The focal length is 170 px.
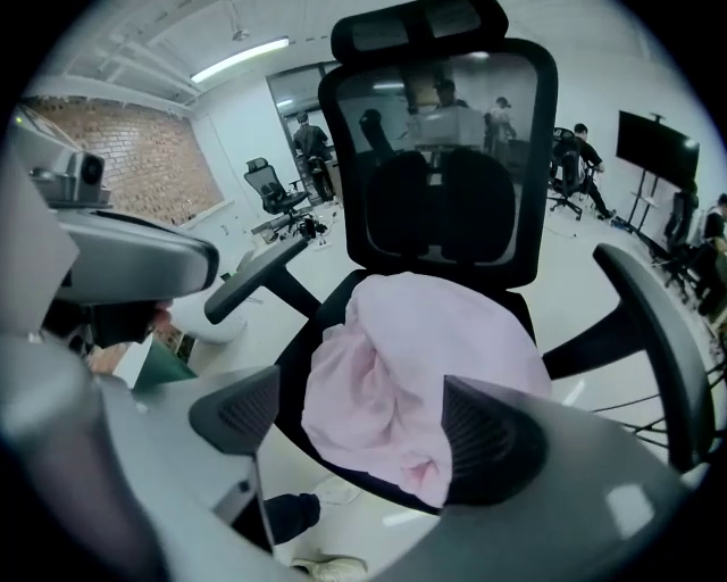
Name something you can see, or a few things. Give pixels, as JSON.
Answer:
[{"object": "garment", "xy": [420, 352]}]

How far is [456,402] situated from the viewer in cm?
6.1

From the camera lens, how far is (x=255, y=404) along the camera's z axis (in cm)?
6.4

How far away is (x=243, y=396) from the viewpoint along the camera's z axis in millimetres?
56
